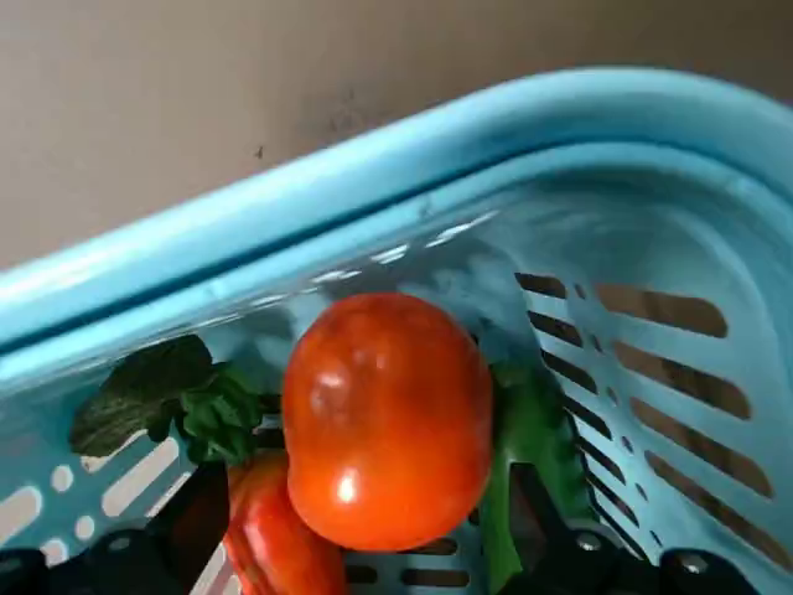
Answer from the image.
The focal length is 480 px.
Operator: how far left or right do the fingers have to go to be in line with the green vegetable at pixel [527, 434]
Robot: Right: 5.8 centimetres.
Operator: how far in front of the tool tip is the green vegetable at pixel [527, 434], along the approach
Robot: 2.9 centimetres.
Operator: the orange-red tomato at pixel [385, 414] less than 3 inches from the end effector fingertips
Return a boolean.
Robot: True
